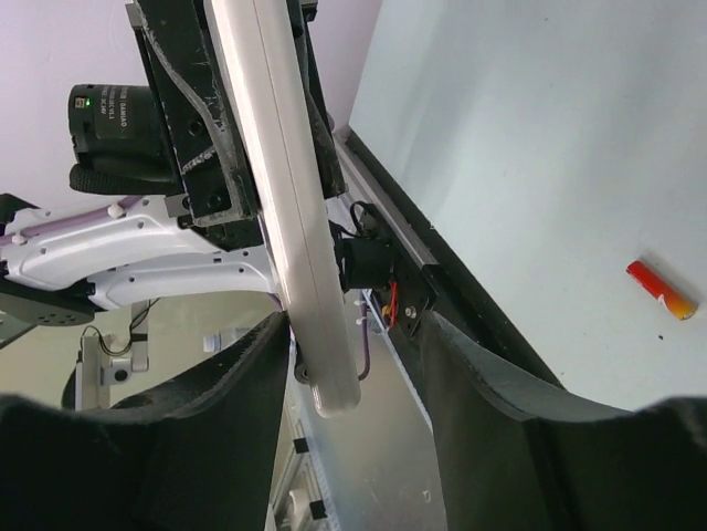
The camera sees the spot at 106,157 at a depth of 0.235 m.
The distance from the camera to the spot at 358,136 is 0.668 m.
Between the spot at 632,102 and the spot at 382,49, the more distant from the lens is the spot at 382,49.
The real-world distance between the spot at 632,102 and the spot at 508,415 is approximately 0.295 m.
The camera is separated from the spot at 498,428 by 0.067 m.
